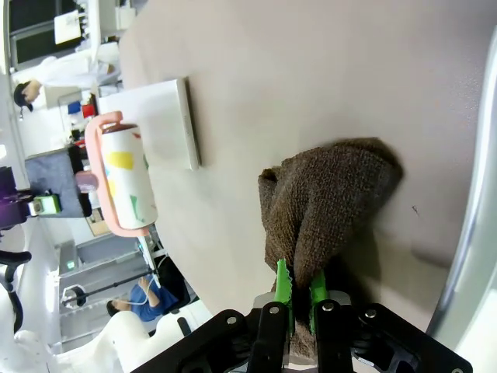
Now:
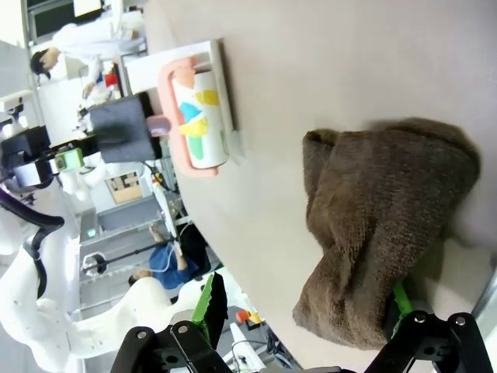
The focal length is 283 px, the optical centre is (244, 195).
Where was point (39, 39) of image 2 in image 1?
[21, 65]
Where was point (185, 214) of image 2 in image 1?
[162, 247]
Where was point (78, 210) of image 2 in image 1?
[57, 242]
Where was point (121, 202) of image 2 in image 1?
[99, 234]
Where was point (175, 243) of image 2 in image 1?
[153, 276]
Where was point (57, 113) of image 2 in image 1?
[36, 143]
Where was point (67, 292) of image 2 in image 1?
[47, 324]
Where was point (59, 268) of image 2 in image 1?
[39, 300]
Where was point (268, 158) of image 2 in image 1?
[231, 194]
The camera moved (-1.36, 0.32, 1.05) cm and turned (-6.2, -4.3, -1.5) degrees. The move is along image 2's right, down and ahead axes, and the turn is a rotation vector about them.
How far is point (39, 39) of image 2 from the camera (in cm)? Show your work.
Match in image 1: (21, 65)
Lens distortion: too large to triangulate
Depth by eye: about 400.1 cm
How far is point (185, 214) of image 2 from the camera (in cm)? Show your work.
Match in image 1: (162, 247)
Lens distortion: small
With the camera's turn undone = (162, 247) rotated by (6.2, 4.3, 1.5) degrees = (185, 213)
Disparity in y = 213 - 214 = -1 px, too small to triangulate
Depth by eye: about 235.4 cm
